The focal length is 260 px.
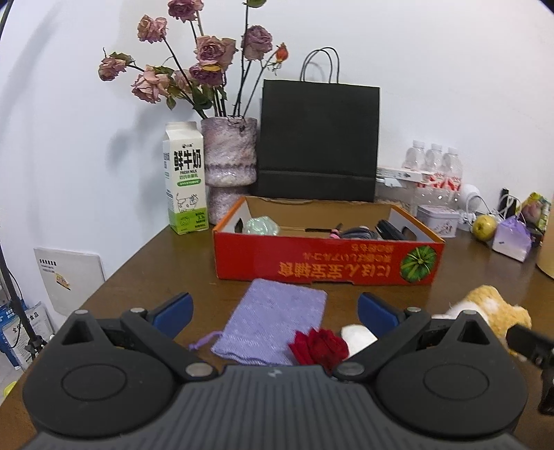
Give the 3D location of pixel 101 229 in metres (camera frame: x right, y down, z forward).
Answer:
(-0.571, -0.004, 0.713)

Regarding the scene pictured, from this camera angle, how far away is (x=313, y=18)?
50.7 centimetres

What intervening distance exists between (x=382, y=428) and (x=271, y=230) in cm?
40.4

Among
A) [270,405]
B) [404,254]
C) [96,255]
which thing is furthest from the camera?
[96,255]

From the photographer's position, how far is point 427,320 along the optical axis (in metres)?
0.083

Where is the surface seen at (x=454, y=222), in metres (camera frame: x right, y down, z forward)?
(0.447, -0.021, 0.535)

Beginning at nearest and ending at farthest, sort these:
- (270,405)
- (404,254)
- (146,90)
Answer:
(270,405), (404,254), (146,90)

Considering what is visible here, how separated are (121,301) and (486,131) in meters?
1.007

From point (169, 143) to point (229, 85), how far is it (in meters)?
0.249

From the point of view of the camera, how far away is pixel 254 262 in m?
0.342

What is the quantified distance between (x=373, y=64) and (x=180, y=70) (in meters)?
0.481

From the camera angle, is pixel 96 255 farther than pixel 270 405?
Yes

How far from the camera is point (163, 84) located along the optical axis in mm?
392

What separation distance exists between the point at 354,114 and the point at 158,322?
52.6 centimetres

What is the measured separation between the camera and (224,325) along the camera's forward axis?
0.875ft

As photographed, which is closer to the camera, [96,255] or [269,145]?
[269,145]

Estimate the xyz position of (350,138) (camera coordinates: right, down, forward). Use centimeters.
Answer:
(15.8, -19.3, 50.5)

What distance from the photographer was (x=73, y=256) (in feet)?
2.423

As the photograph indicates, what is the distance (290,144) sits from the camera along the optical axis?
0.522 metres

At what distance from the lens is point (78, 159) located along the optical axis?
636 millimetres

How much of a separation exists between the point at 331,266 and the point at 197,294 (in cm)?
18.2

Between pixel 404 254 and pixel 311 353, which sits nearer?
pixel 311 353

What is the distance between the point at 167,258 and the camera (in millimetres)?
415
